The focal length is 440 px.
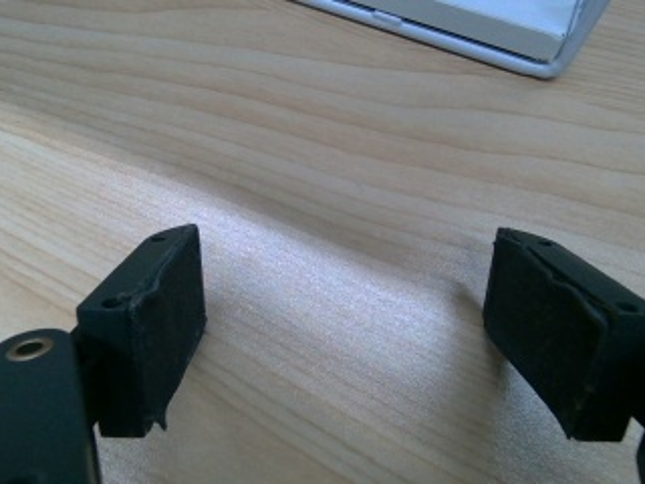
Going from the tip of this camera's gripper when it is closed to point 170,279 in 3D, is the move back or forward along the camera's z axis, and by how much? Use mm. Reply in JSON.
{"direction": "back", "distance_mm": 36}

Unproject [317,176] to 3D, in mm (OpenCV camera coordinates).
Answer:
(-2, -19, 125)

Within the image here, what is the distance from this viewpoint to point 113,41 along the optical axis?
15.0 centimetres

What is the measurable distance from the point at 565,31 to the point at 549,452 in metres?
0.12

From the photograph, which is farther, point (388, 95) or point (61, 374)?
point (388, 95)

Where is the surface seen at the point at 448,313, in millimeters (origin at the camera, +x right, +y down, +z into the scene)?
(30, 17, 107)

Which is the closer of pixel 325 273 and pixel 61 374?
pixel 61 374

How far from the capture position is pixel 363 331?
0.341ft

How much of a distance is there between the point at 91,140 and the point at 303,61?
7.2 cm

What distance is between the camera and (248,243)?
11.4 centimetres

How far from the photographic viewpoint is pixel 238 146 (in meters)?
0.13

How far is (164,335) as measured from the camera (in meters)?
0.07

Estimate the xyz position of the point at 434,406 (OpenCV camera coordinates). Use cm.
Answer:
(2.4, 3.6, 9.7)

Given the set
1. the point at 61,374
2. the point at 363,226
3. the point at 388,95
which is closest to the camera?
the point at 61,374

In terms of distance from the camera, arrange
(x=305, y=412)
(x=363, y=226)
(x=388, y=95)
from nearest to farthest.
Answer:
(x=305, y=412)
(x=363, y=226)
(x=388, y=95)

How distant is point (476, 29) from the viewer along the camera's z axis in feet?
0.46

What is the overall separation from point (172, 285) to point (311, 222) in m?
0.05

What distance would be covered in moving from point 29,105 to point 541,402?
0.544 feet

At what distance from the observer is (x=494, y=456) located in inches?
3.62

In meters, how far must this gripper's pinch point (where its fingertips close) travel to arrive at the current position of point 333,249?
0.006

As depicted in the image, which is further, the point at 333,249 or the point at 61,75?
the point at 61,75

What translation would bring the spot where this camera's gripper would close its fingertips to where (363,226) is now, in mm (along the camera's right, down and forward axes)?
(5, -10, 5)

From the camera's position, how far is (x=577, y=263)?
74 millimetres

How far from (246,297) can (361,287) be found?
28 millimetres

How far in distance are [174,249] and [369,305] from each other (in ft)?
0.16

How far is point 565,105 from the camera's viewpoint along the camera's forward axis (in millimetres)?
141

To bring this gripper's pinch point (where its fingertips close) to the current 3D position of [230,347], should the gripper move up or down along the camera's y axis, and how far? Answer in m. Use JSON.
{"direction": "down", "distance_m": 0.018}
